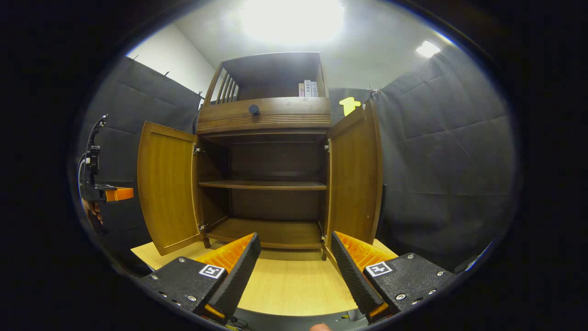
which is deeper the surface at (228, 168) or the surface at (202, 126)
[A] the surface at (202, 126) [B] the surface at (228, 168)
[B]

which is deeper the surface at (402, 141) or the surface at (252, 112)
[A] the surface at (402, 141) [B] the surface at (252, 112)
[A]

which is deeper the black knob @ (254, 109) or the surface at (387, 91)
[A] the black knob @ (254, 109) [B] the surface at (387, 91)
[B]

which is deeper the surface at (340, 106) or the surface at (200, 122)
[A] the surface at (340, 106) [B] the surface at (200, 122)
[A]

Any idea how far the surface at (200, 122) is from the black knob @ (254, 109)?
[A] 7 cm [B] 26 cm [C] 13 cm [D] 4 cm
[B]

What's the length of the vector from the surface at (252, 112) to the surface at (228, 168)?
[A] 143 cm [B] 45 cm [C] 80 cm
[B]

